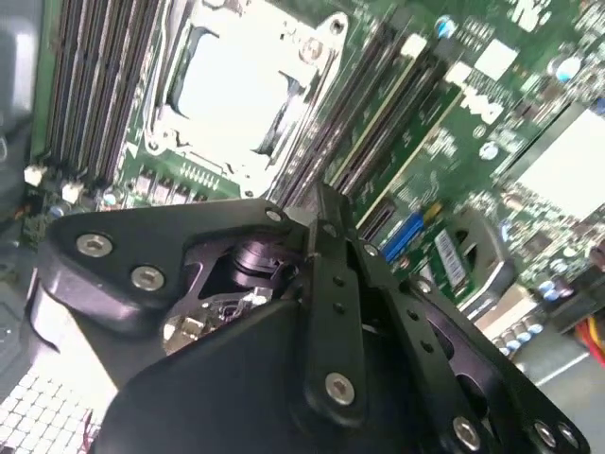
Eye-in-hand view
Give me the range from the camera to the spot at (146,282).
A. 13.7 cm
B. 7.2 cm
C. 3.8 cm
B. 7.2 cm
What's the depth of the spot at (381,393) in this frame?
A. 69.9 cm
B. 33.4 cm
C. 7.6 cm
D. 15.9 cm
C. 7.6 cm
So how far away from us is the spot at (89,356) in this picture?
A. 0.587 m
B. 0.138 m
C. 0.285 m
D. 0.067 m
D. 0.067 m
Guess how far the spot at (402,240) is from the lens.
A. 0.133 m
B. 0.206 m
B. 0.206 m
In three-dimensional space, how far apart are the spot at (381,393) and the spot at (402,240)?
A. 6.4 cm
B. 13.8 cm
B. 13.8 cm
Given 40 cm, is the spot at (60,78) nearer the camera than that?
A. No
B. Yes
B. Yes
